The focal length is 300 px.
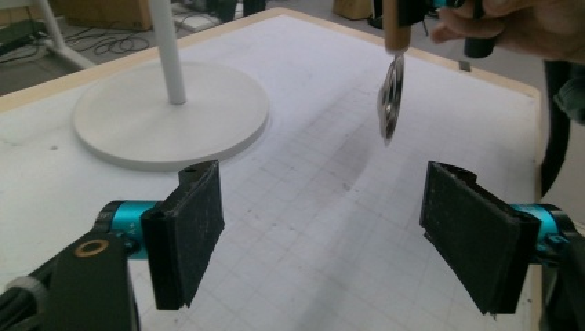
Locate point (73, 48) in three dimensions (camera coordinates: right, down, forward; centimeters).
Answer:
(-126.8, -67.4, 171.9)

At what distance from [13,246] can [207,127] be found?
17.8 centimetres

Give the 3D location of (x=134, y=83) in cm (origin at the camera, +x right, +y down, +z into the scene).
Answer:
(-19.2, -9.9, 36.1)

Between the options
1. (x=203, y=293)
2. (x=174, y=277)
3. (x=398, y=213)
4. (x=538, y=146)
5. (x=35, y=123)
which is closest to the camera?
(x=174, y=277)

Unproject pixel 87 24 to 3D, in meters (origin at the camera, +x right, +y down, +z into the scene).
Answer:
(-1.373, -0.945, 1.987)

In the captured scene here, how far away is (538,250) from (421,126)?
33.6cm

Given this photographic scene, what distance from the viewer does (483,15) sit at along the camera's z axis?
0.21 m

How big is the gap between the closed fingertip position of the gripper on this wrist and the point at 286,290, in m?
0.12

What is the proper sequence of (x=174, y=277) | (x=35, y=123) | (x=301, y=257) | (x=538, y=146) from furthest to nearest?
(x=538, y=146) → (x=35, y=123) → (x=301, y=257) → (x=174, y=277)

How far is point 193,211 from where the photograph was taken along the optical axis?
7.9cm

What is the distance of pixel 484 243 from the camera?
0.241 ft

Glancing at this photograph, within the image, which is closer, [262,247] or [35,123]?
[262,247]

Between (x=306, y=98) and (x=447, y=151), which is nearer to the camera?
(x=447, y=151)

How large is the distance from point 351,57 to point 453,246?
1.584 ft

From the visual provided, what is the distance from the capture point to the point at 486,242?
0.240 feet

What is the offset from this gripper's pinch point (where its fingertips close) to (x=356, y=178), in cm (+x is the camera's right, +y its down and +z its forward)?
(5.4, 0.6, 18.5)

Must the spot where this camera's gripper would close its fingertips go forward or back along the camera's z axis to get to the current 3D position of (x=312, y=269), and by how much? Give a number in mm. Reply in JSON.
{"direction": "forward", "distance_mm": 109}

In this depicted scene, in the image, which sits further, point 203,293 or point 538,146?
point 538,146

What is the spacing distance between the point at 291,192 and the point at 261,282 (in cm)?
8.9

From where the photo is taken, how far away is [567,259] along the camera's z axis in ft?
0.21

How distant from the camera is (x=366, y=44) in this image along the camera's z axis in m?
0.57

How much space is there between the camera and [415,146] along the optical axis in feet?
1.14

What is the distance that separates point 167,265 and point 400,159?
299mm

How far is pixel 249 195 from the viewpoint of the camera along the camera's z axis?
26.8cm

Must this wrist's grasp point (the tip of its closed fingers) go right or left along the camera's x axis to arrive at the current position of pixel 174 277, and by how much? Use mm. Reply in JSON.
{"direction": "left", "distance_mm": 37}

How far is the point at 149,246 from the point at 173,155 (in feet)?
0.74

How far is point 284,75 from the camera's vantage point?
440 mm
